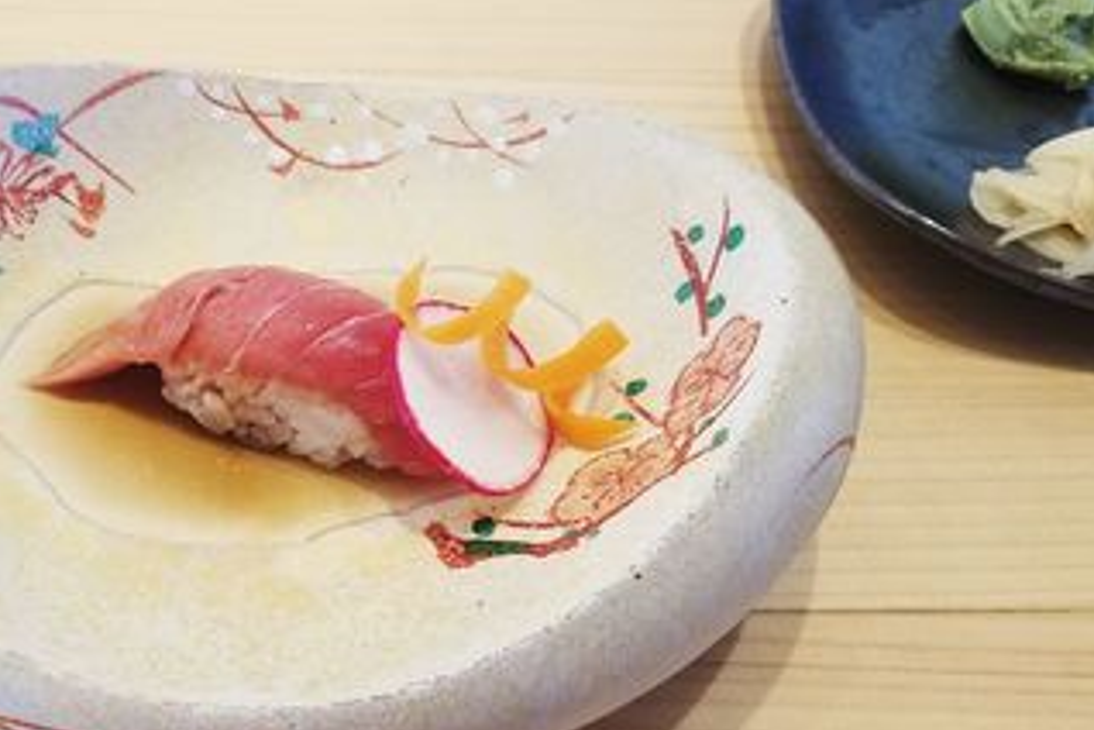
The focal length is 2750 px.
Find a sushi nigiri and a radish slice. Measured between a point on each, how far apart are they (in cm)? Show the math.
Sushi nigiri: pixel (356, 370), depth ≈ 43.8 cm
Radish slice: pixel (469, 408), depth ≈ 43.7 cm
Difference across the image ≈ 1.9 cm
Depth difference = 43.8 - 43.7 = 0.1 cm
Total distance = √(difference across the image² + depth difference²) = √(1.9² + 0.1²) = 1.9 cm
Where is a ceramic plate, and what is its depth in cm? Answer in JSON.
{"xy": [225, 542], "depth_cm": 43.0}
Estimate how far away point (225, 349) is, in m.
0.443
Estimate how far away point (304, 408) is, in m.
0.445
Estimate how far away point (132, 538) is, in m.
0.430
